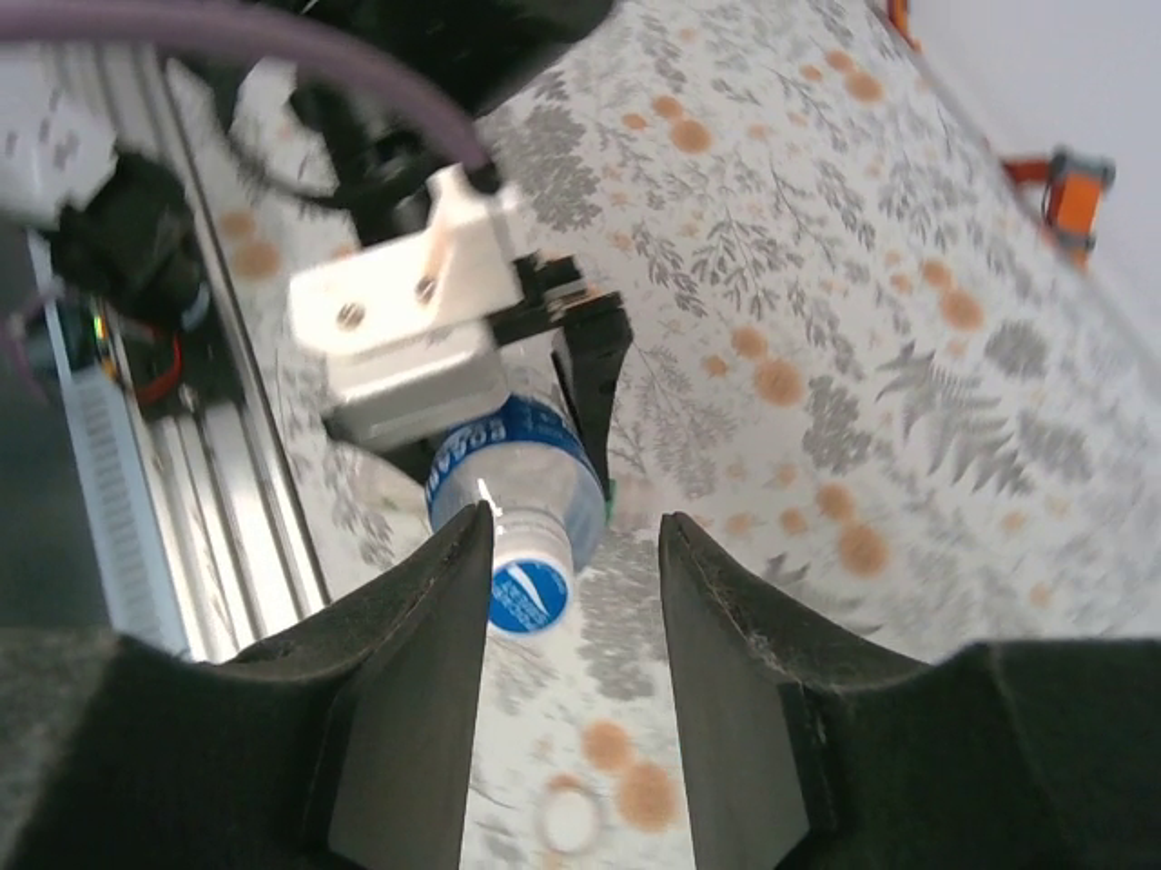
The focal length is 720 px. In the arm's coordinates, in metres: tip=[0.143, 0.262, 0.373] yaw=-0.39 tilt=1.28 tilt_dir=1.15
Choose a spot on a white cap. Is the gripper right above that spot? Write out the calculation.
White cap: at (534, 551)
Spot straight below the gripper: (557, 579)
Gap right in the picture ≈ -0.007 m
Gap up in the picture ≈ 0.007 m
Picture right, in the arm's axes = (cos(yaw), sin(yaw)) = (cos(-0.39), sin(-0.39)) = (0.925, -0.380)
Picture up, in the arm's axes = (-sin(yaw), cos(yaw)) = (0.380, 0.925)
Move = gap right × picture right + gap up × picture up = -0.007 × (0.925, -0.380) + 0.007 × (0.380, 0.925) = (-0.004, 0.009) m
Target = tip + move = (0.143, 0.262) + (-0.004, 0.009) = (0.139, 0.271) m
Distance to move = √((-0.004)² + 0.009²) = 0.010 m
Lined up (within 0.02 m)? 0.010 < 0.02, so yes
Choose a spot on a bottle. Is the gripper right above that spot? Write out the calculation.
Bottle: at (517, 461)
Spot straight below the gripper: (557, 579)
Gap right in the picture ≈ -0.013 m
Gap up in the picture ≈ 0.042 m
Picture right, in the arm's axes = (cos(yaw), sin(yaw)) = (cos(-0.39), sin(-0.39)) = (0.925, -0.380)
Picture up, in the arm's axes = (-sin(yaw), cos(yaw)) = (0.380, 0.925)
Move = gap right × picture right + gap up × picture up = -0.013 × (0.925, -0.380) + 0.042 × (0.380, 0.925) = (0.004, 0.044) m
Target = tip + move = (0.143, 0.262) + (0.004, 0.044) = (0.147, 0.306) m
Distance to move = √(0.004² + 0.044²) = 0.044 m
Lined up (within 0.02 m)? 0.044 ≥ 0.02, so no
